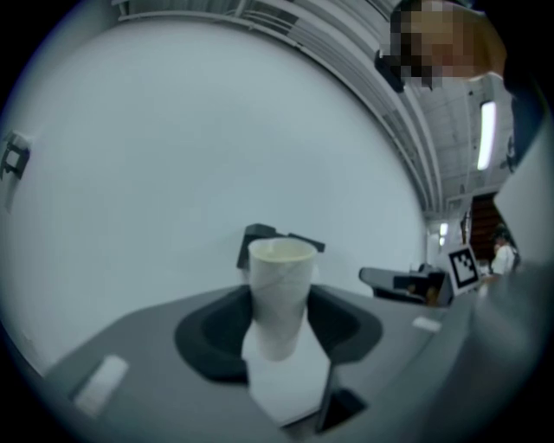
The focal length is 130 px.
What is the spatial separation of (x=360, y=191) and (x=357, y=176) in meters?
0.080

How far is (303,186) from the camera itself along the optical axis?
1.292ft

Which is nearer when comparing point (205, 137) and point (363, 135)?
point (205, 137)

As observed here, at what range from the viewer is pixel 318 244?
0.288 m

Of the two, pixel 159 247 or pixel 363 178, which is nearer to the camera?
pixel 159 247

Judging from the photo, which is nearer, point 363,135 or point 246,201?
point 246,201

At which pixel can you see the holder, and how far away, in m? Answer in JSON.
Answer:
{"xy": [255, 234], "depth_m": 0.220}

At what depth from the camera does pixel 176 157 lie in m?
0.238

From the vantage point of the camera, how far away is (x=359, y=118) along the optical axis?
0.793 meters

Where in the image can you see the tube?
[279, 281]

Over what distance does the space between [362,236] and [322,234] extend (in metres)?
0.263

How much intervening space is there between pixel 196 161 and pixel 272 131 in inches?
9.84

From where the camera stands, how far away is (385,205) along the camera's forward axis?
0.726 meters

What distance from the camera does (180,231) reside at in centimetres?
23.5

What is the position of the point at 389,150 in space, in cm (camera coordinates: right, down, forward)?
(121.2, -77.3, 106.8)

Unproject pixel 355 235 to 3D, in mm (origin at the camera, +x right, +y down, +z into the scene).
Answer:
(323, 60, 499)

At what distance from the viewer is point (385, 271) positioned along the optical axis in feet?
0.488

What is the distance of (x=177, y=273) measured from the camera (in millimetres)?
222

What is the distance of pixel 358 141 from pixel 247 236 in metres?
0.873
